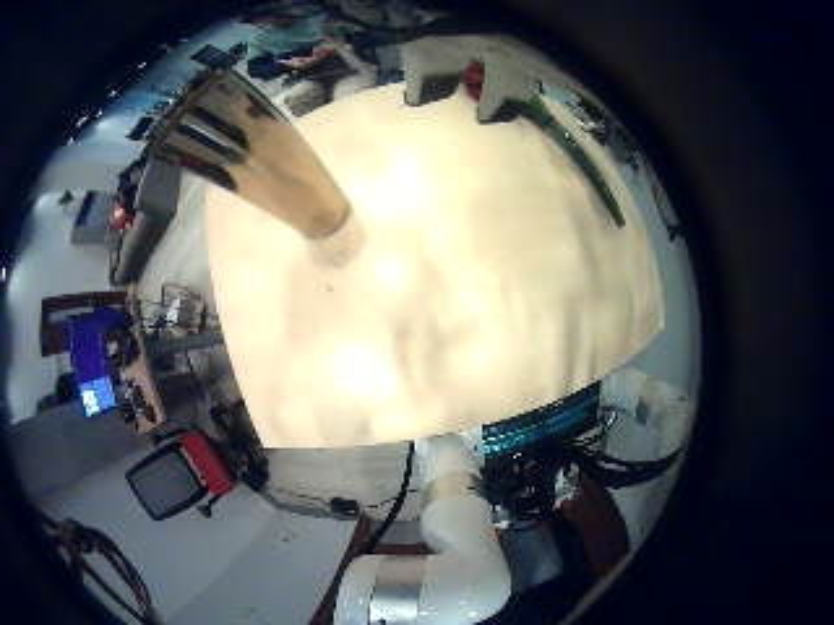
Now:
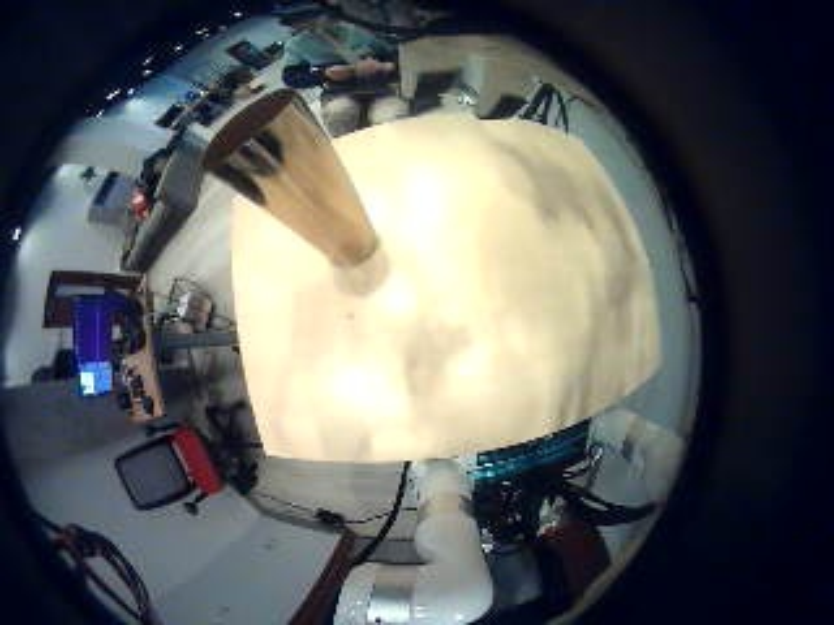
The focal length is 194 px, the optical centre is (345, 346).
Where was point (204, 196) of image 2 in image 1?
[184, 198]
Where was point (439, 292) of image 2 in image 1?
[422, 256]
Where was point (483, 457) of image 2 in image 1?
[490, 429]
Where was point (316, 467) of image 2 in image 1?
[324, 455]
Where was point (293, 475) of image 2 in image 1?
[302, 465]
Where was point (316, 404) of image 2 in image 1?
[307, 389]
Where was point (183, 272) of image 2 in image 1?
[171, 277]
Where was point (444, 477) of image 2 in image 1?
[448, 455]
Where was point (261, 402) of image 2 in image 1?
[252, 392]
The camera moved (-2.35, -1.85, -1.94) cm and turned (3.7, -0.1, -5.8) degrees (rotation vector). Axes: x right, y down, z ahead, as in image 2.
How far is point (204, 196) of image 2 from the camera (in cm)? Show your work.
Same point in image 1: (184, 198)
Lens distortion: too large to triangulate
Depth ≈ 160.0 cm
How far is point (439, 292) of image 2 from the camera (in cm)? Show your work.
Same point in image 1: (422, 256)
Lens distortion: too large to triangulate
Depth ≈ 29.9 cm
